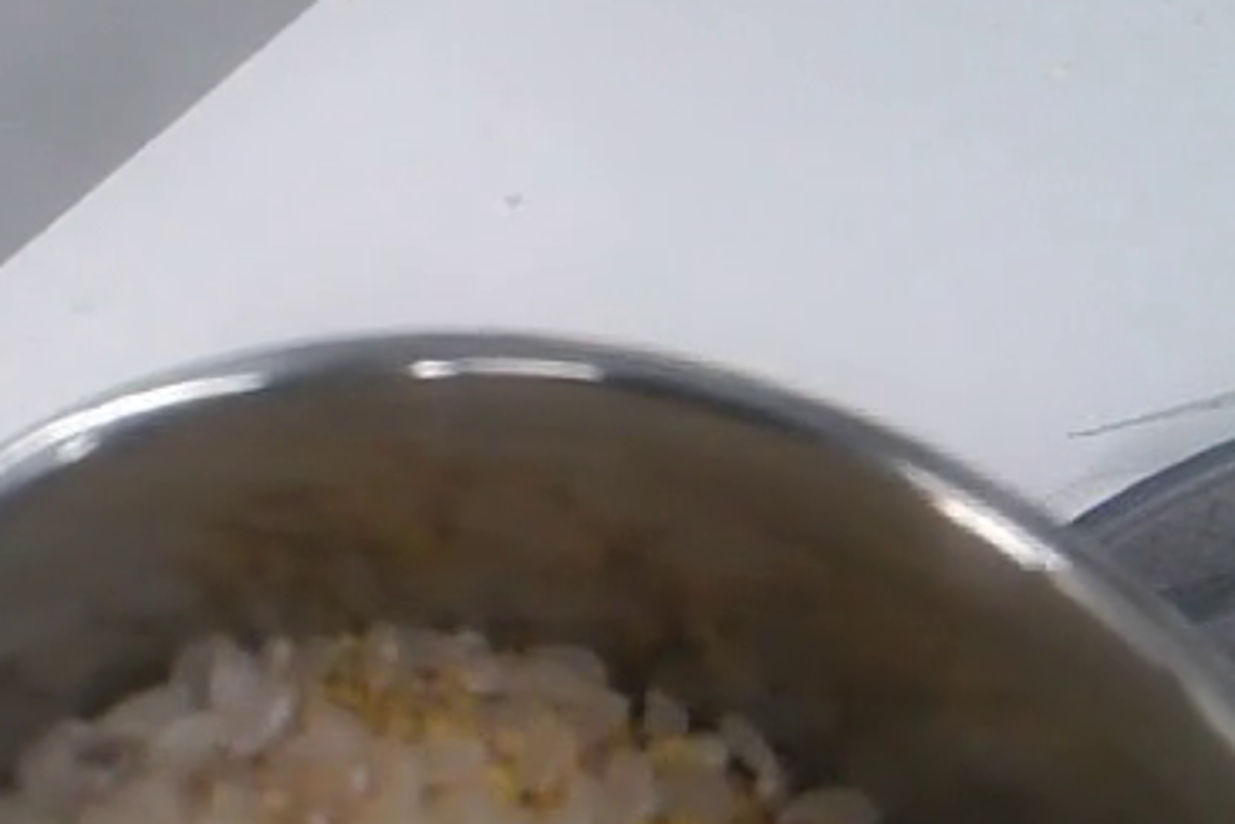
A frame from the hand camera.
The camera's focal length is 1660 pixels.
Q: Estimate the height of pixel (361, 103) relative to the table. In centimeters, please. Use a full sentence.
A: Relative to the table, the height of pixel (361, 103) is 0.0 cm.
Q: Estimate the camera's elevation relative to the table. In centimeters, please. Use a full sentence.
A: The lens's height over the table is 25.0 cm.
